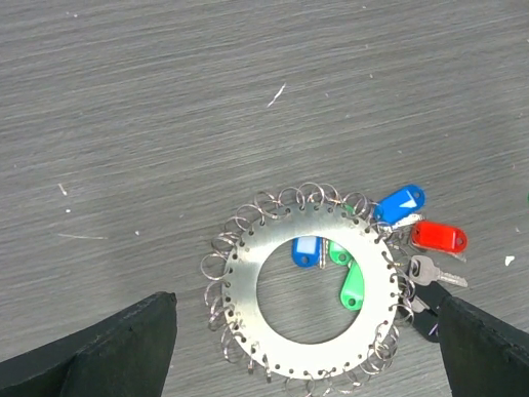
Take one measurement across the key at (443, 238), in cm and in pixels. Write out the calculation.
Physical size ~ 4.9 cm
Edge pixels: (411, 232), (466, 243)
Size in the image = sqrt((466 - 411)**2 + (243 - 232)**2) = 56 px
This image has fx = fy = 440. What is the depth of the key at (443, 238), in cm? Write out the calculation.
Depth = focal length * physical size / size in the image = 440 * 4.9 / 56 = 38.5 cm
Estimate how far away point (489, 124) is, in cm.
38.7
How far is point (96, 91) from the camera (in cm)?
35.4
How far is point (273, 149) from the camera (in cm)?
36.5
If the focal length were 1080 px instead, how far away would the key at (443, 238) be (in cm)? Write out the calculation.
Depth = focal length * physical size / size in the image = 1080 * 4.9 / 56 = 94.5 cm
